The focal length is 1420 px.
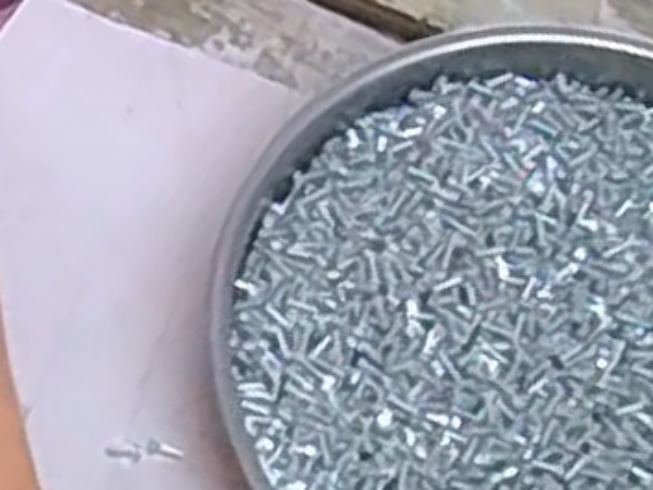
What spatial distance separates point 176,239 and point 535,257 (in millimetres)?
74

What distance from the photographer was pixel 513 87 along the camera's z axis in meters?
0.30

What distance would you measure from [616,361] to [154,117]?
0.11 m

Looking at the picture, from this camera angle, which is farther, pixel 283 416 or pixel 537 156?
pixel 537 156

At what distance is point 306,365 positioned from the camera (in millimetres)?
271

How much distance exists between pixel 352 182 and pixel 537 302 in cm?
4.4

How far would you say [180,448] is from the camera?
0.27m

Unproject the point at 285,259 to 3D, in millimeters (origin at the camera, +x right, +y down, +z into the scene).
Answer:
(-8, 3, 279)

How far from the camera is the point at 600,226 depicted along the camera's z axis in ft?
0.95

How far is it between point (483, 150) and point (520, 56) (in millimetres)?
24

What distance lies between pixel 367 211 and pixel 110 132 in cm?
6.3

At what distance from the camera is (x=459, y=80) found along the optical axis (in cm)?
30.1

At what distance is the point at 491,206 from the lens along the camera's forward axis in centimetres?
28.7

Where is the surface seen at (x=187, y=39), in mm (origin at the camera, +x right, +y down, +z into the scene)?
(-31, -46, 321)

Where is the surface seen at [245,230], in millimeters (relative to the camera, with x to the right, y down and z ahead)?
(-16, -3, 282)

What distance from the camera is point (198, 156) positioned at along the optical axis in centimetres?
30.9

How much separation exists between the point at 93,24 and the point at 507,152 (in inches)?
3.86

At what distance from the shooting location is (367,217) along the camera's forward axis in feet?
0.94

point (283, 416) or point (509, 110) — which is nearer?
point (283, 416)

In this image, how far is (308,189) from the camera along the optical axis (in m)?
0.29
